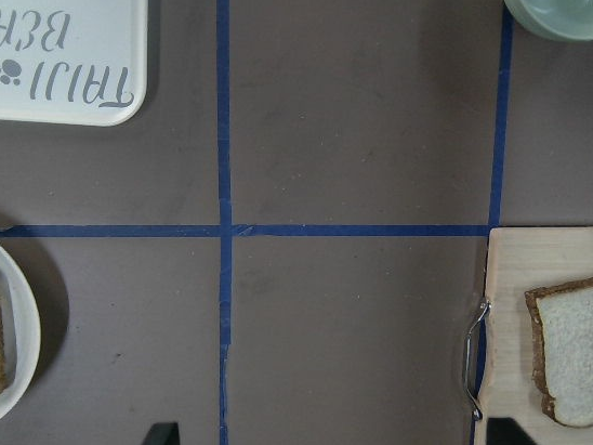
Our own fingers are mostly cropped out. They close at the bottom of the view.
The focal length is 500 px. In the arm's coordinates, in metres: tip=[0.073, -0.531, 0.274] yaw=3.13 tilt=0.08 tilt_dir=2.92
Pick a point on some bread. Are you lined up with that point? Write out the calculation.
Bread: pixel (584, 318)
Going straight down, the gripper lands at: (282, 280)
Offset right in the image ≈ 0.267 m
Offset up in the image ≈ -0.038 m
Image right, in the arm's axes = (cos(yaw), sin(yaw)) = (cos(3.13), sin(3.13)) = (-1.000, 0.012)
Image up, in the arm's axes = (-sin(yaw), cos(yaw)) = (-0.012, -1.000)
Move = offset right · image right + offset up · image up = 0.267 · (-1.000, 0.012) + (-0.038) · (-0.012, -1.000) = (-0.267, 0.041) m
Goal = tip + move = (0.073, -0.531) + (-0.267, 0.041) = (-0.194, -0.490) m
Distance to move = √((-0.267)² + 0.041²) = 0.270 m
Lined up (within 0.02 m)? 0.270 ≥ 0.02, so no
